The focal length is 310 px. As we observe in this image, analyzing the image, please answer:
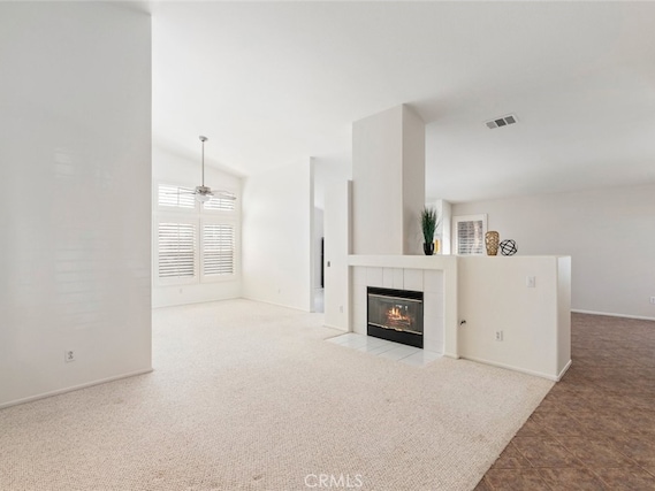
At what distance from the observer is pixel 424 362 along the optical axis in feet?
11.5

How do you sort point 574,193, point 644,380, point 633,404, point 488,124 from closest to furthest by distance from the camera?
point 633,404 → point 644,380 → point 488,124 → point 574,193

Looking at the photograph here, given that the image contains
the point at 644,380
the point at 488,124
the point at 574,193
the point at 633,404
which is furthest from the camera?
the point at 574,193

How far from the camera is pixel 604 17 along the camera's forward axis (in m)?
2.48

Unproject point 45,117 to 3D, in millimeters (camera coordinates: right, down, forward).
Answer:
(-2452, -1117, 2876)

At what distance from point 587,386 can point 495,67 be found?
3301 millimetres

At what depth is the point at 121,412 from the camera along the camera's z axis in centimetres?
254

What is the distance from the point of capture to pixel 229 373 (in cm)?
331

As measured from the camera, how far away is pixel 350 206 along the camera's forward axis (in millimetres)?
4874

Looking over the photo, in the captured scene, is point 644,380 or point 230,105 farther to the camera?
point 230,105

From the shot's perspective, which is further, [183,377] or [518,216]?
[518,216]

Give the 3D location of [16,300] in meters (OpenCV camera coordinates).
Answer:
(-2.54, 0.45, 2.71)

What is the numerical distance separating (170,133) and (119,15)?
3237 millimetres

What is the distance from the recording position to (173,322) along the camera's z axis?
5.64m

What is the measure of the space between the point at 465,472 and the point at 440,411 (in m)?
0.68

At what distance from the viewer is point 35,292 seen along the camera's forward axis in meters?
2.79

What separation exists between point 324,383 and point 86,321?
2275 millimetres

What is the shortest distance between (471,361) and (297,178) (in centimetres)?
488

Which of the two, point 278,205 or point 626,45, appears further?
point 278,205

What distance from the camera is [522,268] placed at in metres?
3.23

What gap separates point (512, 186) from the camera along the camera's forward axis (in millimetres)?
6750

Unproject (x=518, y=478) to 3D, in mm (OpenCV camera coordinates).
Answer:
(1081, 1316, 1717)

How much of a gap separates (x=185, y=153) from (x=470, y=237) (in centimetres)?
732
